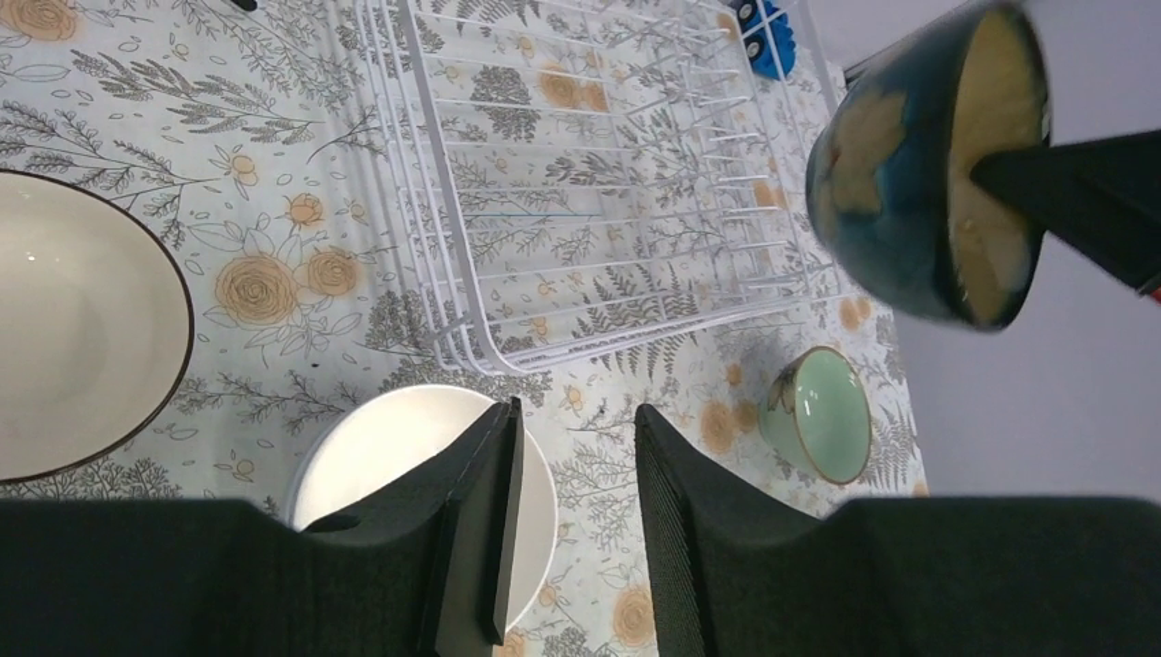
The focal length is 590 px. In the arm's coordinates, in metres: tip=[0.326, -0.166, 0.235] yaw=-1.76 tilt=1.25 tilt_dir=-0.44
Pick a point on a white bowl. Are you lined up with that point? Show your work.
White bowl: pixel (95, 294)
Where the gripper would land if lowered vertically: (370, 452)
Error right in the picture ≈ -0.115 m
Error up in the picture ≈ 0.070 m
Picture right, in the arm's axes = (cos(yaw), sin(yaw)) = (cos(-1.76), sin(-1.76)) = (-0.188, -0.982)
Picture up, in the arm's axes = (-sin(yaw), cos(yaw)) = (0.982, -0.188)
Move = error right * picture right + error up * picture up = -0.115 * (-0.188, -0.982) + 0.070 * (0.982, -0.188) = (0.090, 0.100) m
Goal = tip + move = (0.326, -0.166) + (0.090, 0.100) = (0.416, -0.066) m
Length of the move = sqrt(0.090^2 + 0.100^2) = 0.135 m
Lined up (within 0.02 m)? 0.135 >= 0.02, so no
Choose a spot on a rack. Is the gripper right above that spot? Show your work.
Rack: pixel (607, 232)
Where the gripper would land if lowered vertically: (370, 452)
Error right in the picture ≈ 0.191 m
Error up in the picture ≈ 0.192 m
Picture right, in the arm's axes = (cos(yaw), sin(yaw)) = (cos(-1.76), sin(-1.76)) = (-0.188, -0.982)
Picture up, in the arm's axes = (-sin(yaw), cos(yaw)) = (0.982, -0.188)
Move = error right * picture right + error up * picture up = 0.191 * (-0.188, -0.982) + 0.192 * (0.982, -0.188) = (0.153, -0.224) m
Goal = tip + move = (0.326, -0.166) + (0.153, -0.224) = (0.479, -0.390) m
Length of the move = sqrt(0.153^2 + (-0.224)^2) = 0.271 m
Lined up (within 0.02 m)? 0.271 >= 0.02, so no
